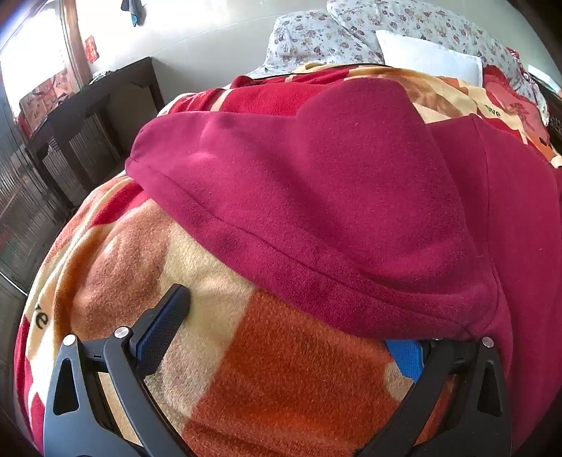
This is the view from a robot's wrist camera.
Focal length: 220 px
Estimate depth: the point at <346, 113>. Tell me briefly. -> About 9.4 centimetres from the camera.
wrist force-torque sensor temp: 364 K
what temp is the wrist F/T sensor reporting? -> 364 K
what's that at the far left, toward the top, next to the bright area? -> It's a dark frame that looks like part of a chair or small table.
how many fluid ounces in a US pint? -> 16 US fluid ounces
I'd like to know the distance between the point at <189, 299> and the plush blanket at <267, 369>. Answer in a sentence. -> It's about 5.2 centimetres.
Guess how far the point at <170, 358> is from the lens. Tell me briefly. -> Maybe 8.4 centimetres.
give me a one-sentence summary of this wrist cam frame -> A dark pink cloth lies over an orange, red and cream patterned blanket, with black gripper fingers at the bottom edge and a dark chair-like frame off to the left.
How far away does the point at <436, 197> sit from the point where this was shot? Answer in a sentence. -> That's 7.8 centimetres.
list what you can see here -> A dark pink cloth, an orange, red and cream blanket, a pale floral-patterned fabric, a dark chair-like frame, a white item at the back and black gripper fingers.
